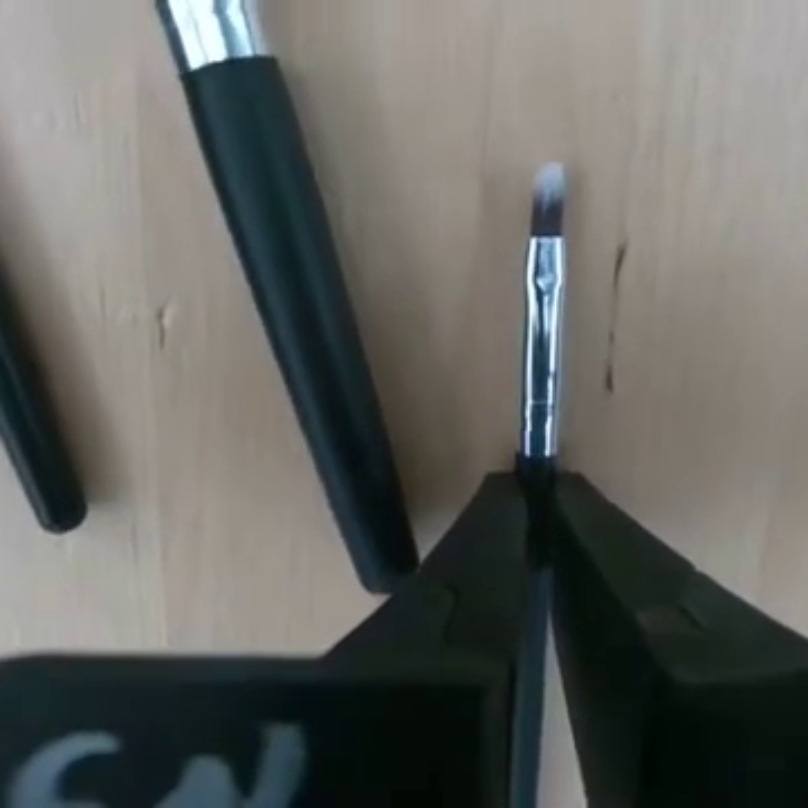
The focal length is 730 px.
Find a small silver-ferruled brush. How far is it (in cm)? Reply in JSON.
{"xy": [548, 189], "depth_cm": 8.8}
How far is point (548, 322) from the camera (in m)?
0.093
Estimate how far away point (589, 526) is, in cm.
8.7
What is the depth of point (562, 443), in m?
0.099
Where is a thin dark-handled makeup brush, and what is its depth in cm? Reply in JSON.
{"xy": [250, 135], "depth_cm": 8.2}
